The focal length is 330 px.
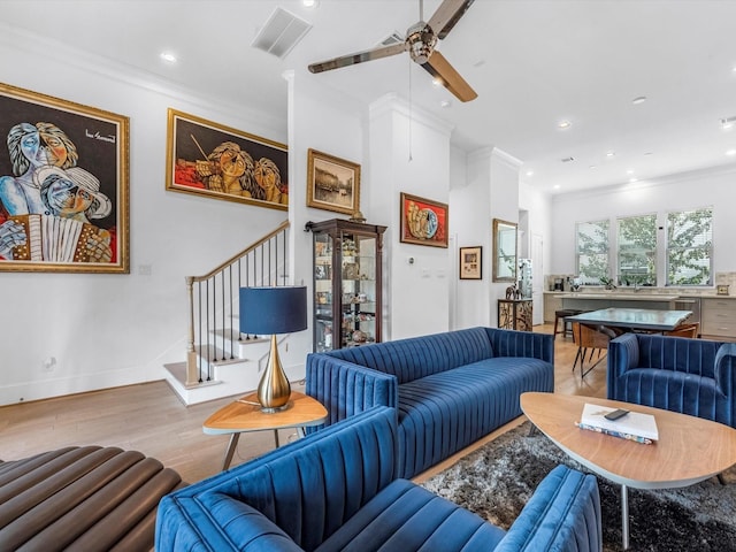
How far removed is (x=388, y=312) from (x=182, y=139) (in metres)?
3.47

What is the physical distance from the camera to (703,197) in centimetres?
737

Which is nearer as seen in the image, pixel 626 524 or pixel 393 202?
pixel 626 524

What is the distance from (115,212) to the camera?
3850mm

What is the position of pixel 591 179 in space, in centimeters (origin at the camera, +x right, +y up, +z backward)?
(538, 231, -805)

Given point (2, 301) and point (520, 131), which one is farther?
point (520, 131)

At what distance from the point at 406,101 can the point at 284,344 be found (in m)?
3.66

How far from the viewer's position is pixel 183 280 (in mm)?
4352

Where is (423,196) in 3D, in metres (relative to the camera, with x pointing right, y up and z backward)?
(0.84, 1.20, -5.03)

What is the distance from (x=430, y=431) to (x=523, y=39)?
3.81 meters

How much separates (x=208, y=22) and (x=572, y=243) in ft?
30.7

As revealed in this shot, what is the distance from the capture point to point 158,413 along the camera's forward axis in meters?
3.12

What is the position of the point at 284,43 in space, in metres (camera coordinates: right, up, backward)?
(-0.87, 2.42, -3.48)

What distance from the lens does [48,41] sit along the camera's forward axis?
343cm

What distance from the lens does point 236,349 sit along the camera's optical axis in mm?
3918

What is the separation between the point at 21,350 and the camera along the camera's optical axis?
335 cm

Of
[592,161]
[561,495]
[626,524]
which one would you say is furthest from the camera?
[592,161]

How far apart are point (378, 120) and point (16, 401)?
522 centimetres

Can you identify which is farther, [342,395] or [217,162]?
[217,162]

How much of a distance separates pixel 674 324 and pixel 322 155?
4.44 meters

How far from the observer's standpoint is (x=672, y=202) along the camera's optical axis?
7746 mm

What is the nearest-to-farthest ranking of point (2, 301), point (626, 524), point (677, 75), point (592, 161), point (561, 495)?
point (561, 495), point (626, 524), point (2, 301), point (677, 75), point (592, 161)

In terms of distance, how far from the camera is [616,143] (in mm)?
5938
